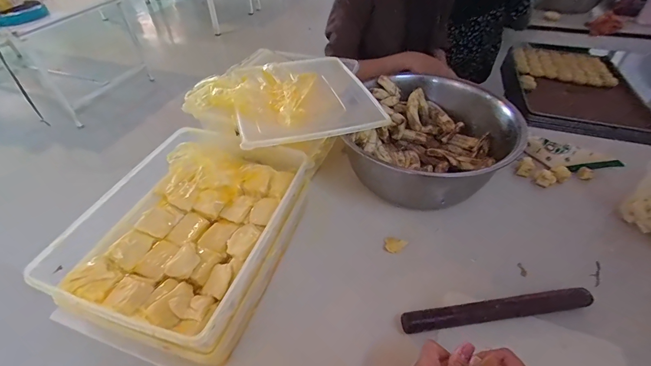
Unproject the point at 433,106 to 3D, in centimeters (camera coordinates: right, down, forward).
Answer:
(26.4, -18.9, 79.0)

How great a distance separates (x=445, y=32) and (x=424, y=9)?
0.149 meters

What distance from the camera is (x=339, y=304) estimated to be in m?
0.565

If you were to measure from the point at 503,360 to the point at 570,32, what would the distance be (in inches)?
63.51

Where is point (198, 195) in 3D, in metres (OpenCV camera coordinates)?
(-0.231, 0.023, 0.589)

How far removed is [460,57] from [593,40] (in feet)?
2.459

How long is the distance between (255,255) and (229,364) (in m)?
0.156

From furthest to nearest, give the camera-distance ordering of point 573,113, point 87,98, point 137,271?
point 87,98
point 573,113
point 137,271

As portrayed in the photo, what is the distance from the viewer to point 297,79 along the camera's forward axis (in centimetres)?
76.5

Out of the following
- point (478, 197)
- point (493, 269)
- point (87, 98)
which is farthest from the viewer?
point (87, 98)

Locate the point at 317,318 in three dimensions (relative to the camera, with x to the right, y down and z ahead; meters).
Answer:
(-0.015, 0.234, 0.554)

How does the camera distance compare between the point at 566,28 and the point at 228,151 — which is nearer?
the point at 228,151

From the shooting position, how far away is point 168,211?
558 mm

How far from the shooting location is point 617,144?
0.774 m

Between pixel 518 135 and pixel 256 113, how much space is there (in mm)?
537

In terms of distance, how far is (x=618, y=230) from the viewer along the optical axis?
636 millimetres

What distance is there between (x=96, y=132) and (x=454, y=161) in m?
2.530

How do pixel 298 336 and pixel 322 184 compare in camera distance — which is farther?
pixel 322 184

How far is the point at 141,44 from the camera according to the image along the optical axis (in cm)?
223.5

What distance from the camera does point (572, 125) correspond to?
3.390 ft

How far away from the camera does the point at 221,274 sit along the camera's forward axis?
480 millimetres

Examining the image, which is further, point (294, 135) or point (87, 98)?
point (87, 98)

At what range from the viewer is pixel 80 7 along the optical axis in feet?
6.194
